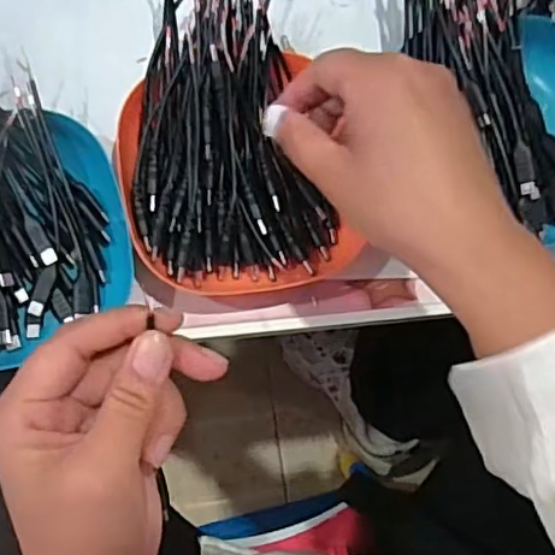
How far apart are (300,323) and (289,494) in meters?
0.536

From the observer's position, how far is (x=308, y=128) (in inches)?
13.53

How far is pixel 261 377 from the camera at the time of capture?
35.89 inches

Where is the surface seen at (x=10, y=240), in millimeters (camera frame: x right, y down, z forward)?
(-148, -20, 373)

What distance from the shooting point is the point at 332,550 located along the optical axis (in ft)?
1.998

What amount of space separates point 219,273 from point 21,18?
0.205 meters

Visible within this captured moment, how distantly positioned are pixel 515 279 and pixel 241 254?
0.152 m

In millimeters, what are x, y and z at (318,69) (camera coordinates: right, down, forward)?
(17, -96, 341)

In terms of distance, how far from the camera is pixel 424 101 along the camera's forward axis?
308 mm

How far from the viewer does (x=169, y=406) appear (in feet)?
0.934

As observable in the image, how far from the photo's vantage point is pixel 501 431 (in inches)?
12.99

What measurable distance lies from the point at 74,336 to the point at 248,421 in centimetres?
66.0

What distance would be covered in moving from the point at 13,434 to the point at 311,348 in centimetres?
63.0

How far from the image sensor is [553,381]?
297 millimetres

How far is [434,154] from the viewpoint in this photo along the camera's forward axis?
305 millimetres

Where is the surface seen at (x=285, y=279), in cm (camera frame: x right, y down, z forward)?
(0.3, 0.2, 40.2)

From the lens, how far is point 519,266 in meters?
0.311
